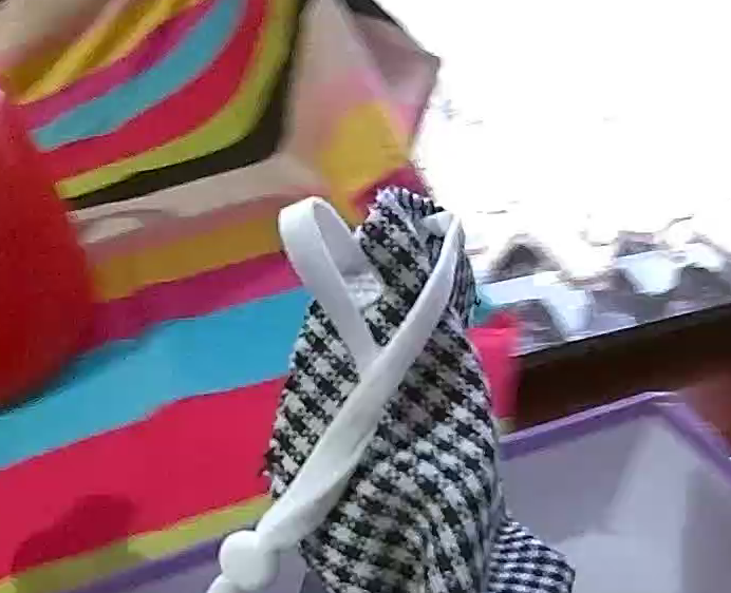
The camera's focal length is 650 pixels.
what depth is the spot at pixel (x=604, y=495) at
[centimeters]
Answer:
~25.2 centimeters.
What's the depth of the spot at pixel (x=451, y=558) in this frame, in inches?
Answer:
~3.2 inches.
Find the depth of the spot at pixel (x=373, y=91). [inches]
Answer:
~15.2 inches.
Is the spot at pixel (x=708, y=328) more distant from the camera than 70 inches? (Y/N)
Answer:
N.
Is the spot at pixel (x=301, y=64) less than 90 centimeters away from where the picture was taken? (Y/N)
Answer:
Y.
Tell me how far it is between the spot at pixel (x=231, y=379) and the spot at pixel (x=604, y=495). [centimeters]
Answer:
~18.2 centimeters.
